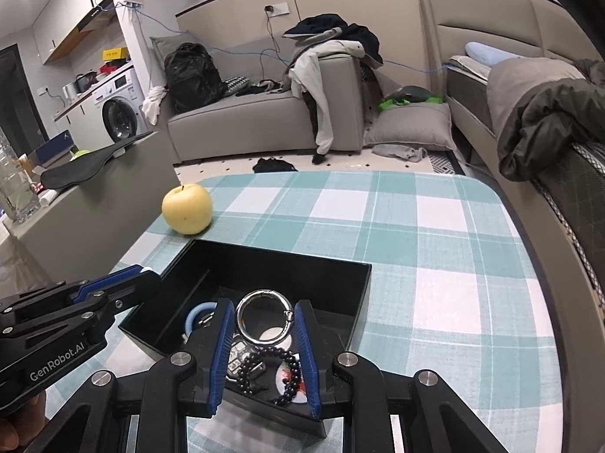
- Need the farther of the yellow apple at (187, 207) and the black open box at (283, 266) from the camera.
- The yellow apple.
- Let's figure out how wide the yellow apple at (187, 207) is. A rough figure will do. Say it as you would aloud.
- Eight centimetres.
- How far does the black open box at (283, 266) sit from the yellow apple at (187, 207)? A rough figure will do. Say it as you would aloud.
- Nineteen centimetres.
